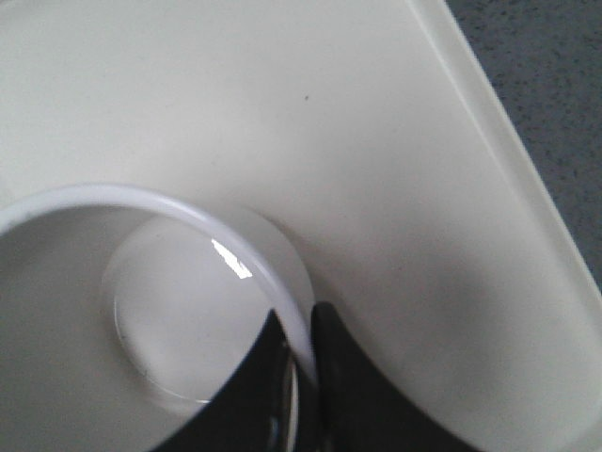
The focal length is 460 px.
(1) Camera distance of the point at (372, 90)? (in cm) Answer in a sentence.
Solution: Seen from the camera, the point at (372, 90) lies at a depth of 21 cm.
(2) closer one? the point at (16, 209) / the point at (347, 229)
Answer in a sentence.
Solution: Looking at the point at (16, 209) and the point at (347, 229), what sits nearer the lens is the point at (16, 209).
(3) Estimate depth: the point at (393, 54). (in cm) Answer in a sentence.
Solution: In camera coordinates, the point at (393, 54) has a depth of 21 cm.
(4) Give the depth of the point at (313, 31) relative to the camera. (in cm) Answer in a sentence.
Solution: Measured from the camera, the point at (313, 31) is 20 cm away.
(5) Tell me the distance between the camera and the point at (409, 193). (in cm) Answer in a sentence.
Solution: The point at (409, 193) is at a depth of 21 cm.
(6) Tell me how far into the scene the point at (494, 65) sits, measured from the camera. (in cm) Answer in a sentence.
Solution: The z-distance from the camera to the point at (494, 65) is 22 cm.
